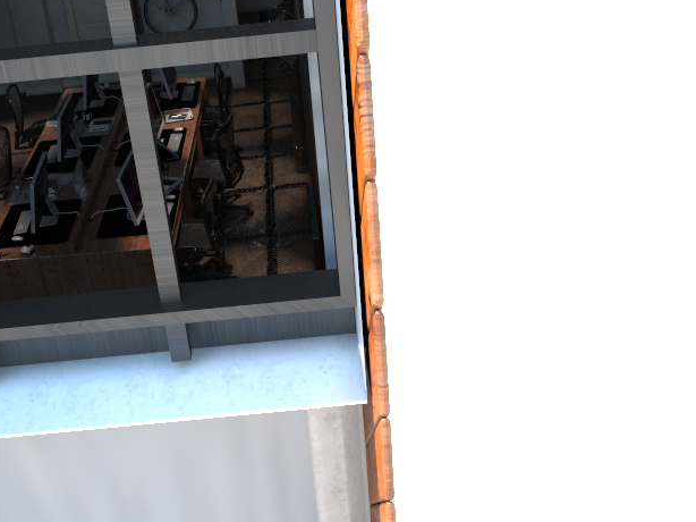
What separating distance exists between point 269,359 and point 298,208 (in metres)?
7.60

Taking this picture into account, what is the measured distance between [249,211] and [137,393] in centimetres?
762

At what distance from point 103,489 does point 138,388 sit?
926mm

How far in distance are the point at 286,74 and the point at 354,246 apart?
816 centimetres

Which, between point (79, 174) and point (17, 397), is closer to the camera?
point (17, 397)

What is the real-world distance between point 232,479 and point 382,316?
157 cm

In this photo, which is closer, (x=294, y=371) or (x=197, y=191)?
(x=294, y=371)

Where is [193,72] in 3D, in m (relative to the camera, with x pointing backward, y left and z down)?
(-14.10, 2.20, -2.68)

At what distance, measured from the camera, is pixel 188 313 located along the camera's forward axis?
291 cm

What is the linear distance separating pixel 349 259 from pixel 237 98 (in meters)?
10.9

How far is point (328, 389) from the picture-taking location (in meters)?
2.95

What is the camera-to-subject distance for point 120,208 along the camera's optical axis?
358 inches

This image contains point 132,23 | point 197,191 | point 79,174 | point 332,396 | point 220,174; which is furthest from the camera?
point 197,191

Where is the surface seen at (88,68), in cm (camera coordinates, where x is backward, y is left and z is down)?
(-254, 67, -49)

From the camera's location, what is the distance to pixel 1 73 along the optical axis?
2520mm

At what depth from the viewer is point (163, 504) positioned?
381 cm

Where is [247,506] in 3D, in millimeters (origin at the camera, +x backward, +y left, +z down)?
(-3852, 384, 934)

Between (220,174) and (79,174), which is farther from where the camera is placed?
(220,174)

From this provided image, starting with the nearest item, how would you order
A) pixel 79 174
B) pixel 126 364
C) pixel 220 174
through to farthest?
1. pixel 126 364
2. pixel 79 174
3. pixel 220 174

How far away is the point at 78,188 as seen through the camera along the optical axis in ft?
31.8

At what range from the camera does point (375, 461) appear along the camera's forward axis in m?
3.04

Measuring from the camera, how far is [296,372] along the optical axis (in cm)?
303

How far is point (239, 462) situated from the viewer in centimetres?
374
